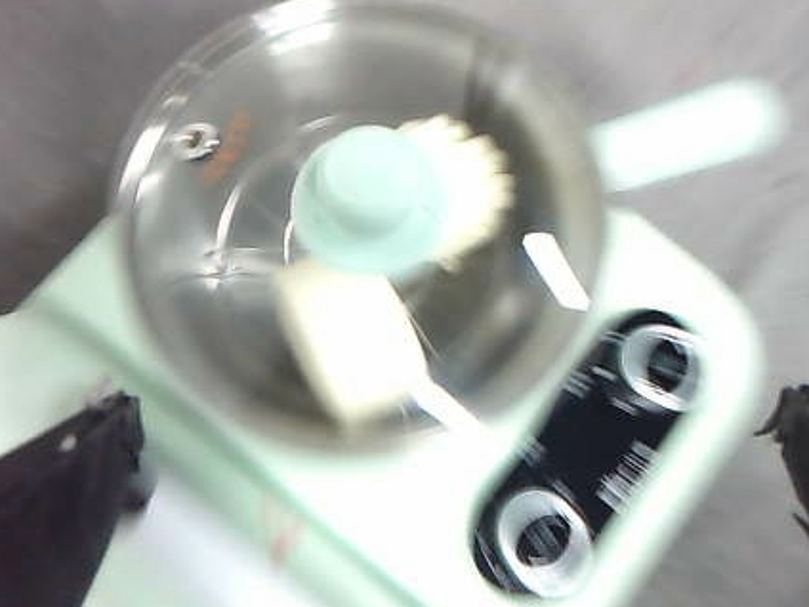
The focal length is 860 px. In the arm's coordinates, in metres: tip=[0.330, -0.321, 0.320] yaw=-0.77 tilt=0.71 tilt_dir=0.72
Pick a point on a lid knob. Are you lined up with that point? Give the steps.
Lid knob: pixel (371, 201)
Going straight down, the gripper lands at: (427, 486)
Offset right in the picture ~ -0.019 m
Offset up in the picture ~ 0.068 m
Picture right, in the arm's axes = (cos(yaw), sin(yaw)) = (cos(-0.77), sin(-0.77)) = (0.718, -0.696)
Picture up, in the arm's axes = (-sin(yaw), cos(yaw)) = (0.696, 0.718)
Move = offset right * picture right + offset up * picture up = -0.019 * (0.718, -0.696) + 0.068 * (0.696, 0.718) = (0.034, 0.062) m
New position = tip + move = (0.330, -0.321) + (0.034, 0.062) = (0.364, -0.259) m
Distance to move = sqrt(0.034**2 + 0.062**2) = 0.071 m
Lined up (within 0.02 m)? 0.071 >= 0.02, so no
